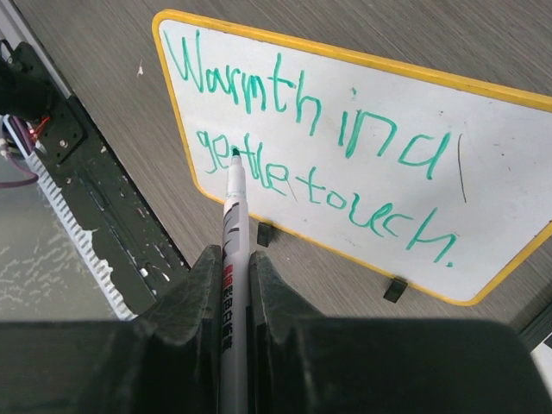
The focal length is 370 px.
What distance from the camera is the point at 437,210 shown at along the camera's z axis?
0.903 feet

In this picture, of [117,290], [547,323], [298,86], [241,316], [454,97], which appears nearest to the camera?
[241,316]

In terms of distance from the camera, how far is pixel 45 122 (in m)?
0.514

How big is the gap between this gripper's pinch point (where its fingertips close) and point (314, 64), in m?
0.145

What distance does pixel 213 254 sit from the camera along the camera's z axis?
0.432 feet

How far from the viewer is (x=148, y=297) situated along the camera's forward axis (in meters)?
0.469

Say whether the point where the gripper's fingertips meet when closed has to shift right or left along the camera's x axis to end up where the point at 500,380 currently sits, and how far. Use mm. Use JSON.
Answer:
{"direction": "right", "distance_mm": 35}

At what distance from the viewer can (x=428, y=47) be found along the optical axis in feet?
1.250

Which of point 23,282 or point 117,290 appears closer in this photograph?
point 117,290

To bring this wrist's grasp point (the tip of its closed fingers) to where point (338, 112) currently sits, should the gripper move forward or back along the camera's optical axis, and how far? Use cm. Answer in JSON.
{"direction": "forward", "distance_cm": 10.6}

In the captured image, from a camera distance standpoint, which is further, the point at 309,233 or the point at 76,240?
the point at 76,240

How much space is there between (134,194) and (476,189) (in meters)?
0.393

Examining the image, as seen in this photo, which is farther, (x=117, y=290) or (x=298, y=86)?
(x=117, y=290)

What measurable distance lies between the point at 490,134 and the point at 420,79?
4.9cm

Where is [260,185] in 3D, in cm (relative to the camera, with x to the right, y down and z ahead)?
(-1.6, -2.1, 36.0)

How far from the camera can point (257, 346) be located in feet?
0.306

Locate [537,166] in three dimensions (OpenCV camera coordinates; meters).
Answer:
(0.143, -0.022, 0.216)

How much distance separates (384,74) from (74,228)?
465mm

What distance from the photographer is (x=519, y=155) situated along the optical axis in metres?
0.217

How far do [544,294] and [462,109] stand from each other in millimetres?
234

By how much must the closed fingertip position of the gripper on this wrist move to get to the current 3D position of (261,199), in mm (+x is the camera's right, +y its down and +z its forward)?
(0, -27, 226)

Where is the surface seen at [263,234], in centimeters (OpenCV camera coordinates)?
(-1.4, 2.9, 40.1)

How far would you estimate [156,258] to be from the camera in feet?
1.538

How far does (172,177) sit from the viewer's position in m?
0.466

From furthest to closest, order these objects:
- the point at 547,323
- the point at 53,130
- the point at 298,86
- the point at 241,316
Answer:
the point at 53,130, the point at 547,323, the point at 298,86, the point at 241,316

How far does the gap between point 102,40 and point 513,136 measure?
511 millimetres

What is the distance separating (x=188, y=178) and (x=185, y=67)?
7.37 inches
